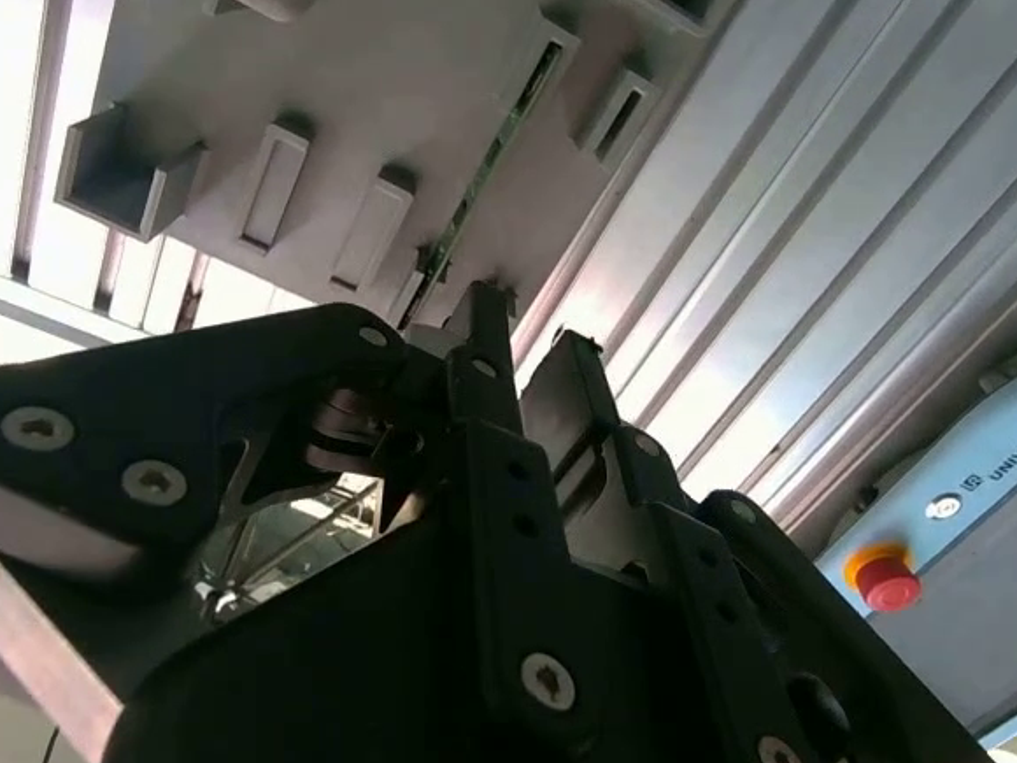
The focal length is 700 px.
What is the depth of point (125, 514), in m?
0.067
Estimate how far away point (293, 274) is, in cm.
32.4
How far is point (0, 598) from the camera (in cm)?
6.9
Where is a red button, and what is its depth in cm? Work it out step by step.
Location: (888, 583)
Edge pixels: (862, 597), (911, 572)
Apparent size = √((911 − 862)² + (597 − 572)²) = 55 px
True size ≈ 2.7 cm
Distance from the camera = focal length × true size ÷ apparent size = 700 × 2.7 ÷ 55 = 34.4 cm
